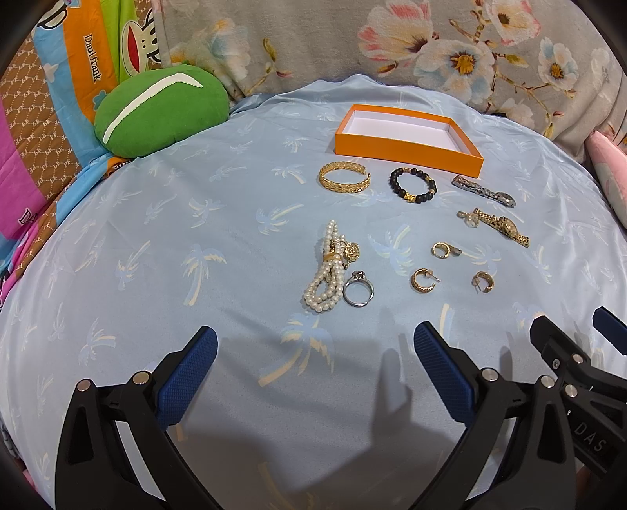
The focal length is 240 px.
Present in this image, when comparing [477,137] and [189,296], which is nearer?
[189,296]

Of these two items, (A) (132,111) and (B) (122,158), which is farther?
(B) (122,158)

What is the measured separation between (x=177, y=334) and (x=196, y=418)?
0.192 feet

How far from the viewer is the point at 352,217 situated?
0.686ft

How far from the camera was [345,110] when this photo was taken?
449 mm

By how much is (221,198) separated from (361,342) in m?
0.204

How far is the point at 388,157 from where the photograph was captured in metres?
0.289

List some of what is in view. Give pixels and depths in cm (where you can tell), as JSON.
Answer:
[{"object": "floral grey blanket", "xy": [392, 51]}, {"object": "pearl strand", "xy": [325, 275]}, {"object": "gold watch", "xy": [500, 226], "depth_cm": 19.0}, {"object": "silver watch", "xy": [484, 191], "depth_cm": 23.4}, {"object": "empty orange box", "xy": [408, 151], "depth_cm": 27.5}, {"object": "silver ring", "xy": [359, 292]}]

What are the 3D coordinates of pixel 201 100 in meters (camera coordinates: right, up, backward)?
(-0.267, 0.367, -0.444)

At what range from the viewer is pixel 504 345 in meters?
0.114

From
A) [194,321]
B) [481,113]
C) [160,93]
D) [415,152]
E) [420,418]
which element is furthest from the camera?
[481,113]

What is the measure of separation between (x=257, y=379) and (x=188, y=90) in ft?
2.007

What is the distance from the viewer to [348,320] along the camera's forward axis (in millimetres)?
141

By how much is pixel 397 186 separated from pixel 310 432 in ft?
0.753

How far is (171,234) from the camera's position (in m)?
0.207

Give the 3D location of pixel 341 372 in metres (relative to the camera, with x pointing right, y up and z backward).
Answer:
(0.015, -0.063, -0.119)

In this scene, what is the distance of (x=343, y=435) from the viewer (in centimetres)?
9.5

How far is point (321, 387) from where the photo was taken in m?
0.114
